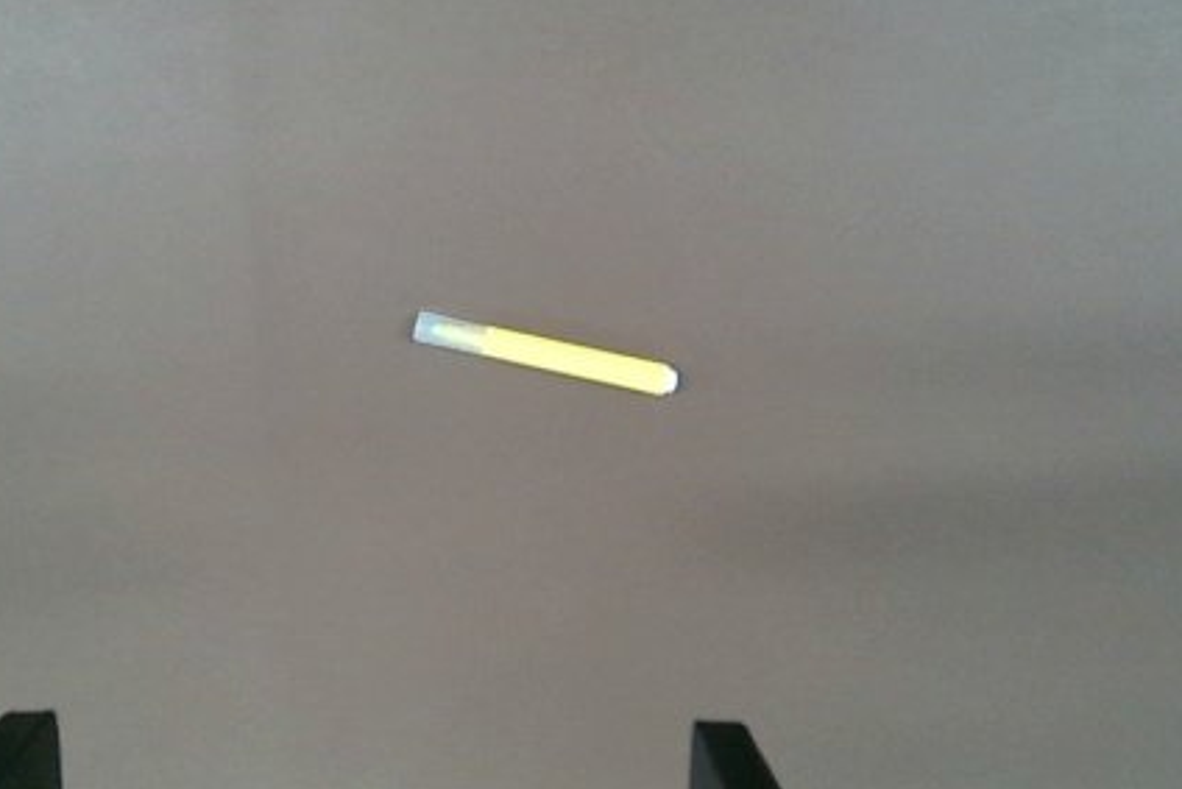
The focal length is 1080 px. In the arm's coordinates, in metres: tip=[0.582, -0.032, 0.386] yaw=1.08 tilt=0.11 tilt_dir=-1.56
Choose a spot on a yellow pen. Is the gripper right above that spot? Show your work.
Yellow pen: at (542, 355)
Spot straight below the gripper: (500, 341)
Error right in the image ≈ 0.021 m
Error up in the image ≈ -0.007 m
Image right, in the arm's axes = (cos(yaw), sin(yaw)) = (cos(1.08), sin(1.08)) = (0.471, 0.882)
Image up, in the arm's axes = (-sin(yaw), cos(yaw)) = (-0.882, 0.471)
Move = error right × image right + error up × image up = 0.021 × (0.471, 0.882) + (-0.007) × (-0.882, 0.471) = (0.016, 0.015) m
Goal = tip + move = (0.582, -0.032) + (0.016, 0.015) = (0.598, -0.017) m
Length of the move = √(0.016² + 0.015²) = 0.022 m
Lined up (within 0.02 m)? 0.022 ≥ 0.02, so no
